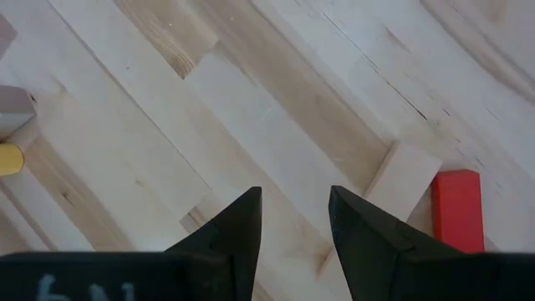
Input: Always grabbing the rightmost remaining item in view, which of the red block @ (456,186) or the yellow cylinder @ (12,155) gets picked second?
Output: the yellow cylinder
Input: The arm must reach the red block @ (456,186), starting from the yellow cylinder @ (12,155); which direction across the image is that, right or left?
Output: right
